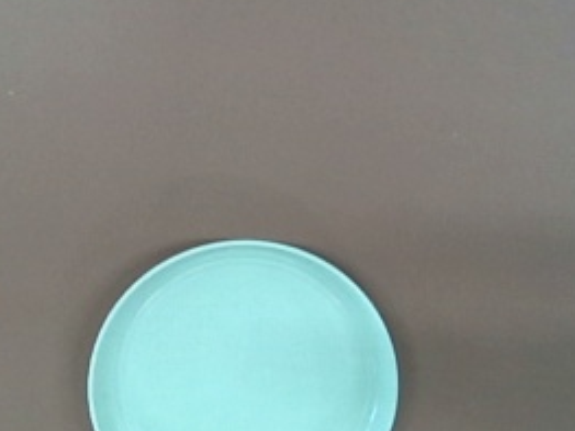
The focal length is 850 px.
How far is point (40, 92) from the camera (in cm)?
53.8
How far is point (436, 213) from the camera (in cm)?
54.9
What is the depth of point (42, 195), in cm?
54.8
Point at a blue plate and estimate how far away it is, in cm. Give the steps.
Location: (243, 368)
Endpoints: (88, 387), (396, 387)
Span in pixels = 396 − 88 = 308 px
Physical span ≈ 19.9 cm
Distance from the camera = focal length × physical span / span in pixels = 850 × 19.9 / 308 = 54.9 cm
